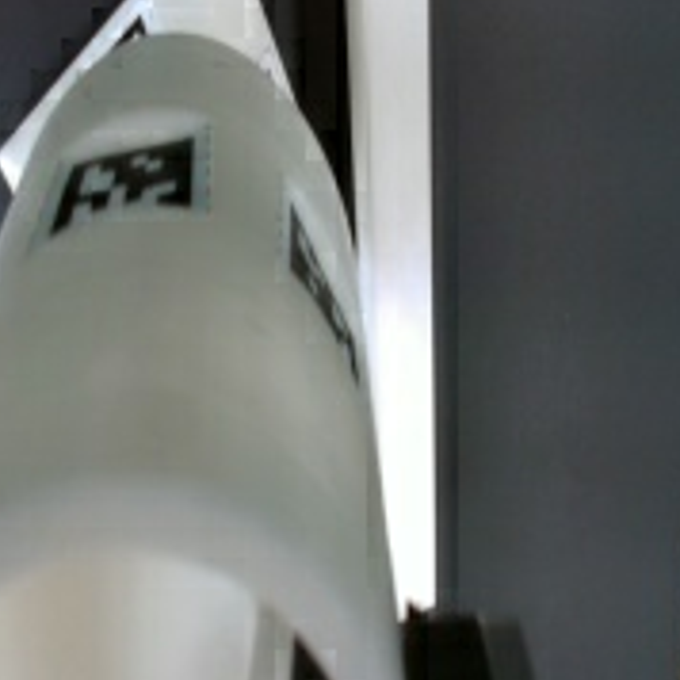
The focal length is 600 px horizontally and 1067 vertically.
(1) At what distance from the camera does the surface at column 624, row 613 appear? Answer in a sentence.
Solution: The depth of the surface at column 624, row 613 is 298 mm.
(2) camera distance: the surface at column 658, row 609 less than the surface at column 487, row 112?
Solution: no
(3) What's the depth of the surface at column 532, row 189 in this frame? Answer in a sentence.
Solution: From where the picture was taken, the surface at column 532, row 189 is about 242 mm away.
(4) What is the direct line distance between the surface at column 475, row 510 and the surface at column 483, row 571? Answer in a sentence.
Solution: The vector from the surface at column 475, row 510 to the surface at column 483, row 571 has a length of 19 mm.
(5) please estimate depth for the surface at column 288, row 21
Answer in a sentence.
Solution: From the viewpoint of this photo, the surface at column 288, row 21 is 210 mm away.
